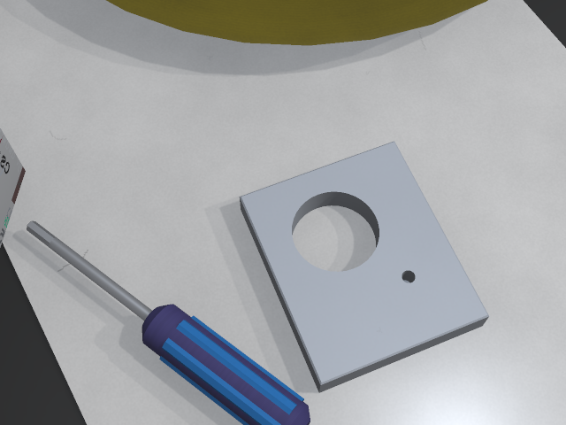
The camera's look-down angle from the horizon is 64°.
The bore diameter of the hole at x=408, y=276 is 0.4 cm.
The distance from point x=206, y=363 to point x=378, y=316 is 5.2 cm.
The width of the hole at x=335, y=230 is 2.7 cm.
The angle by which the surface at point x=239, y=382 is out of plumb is 84°.
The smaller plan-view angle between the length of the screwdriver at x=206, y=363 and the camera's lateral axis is 37°.
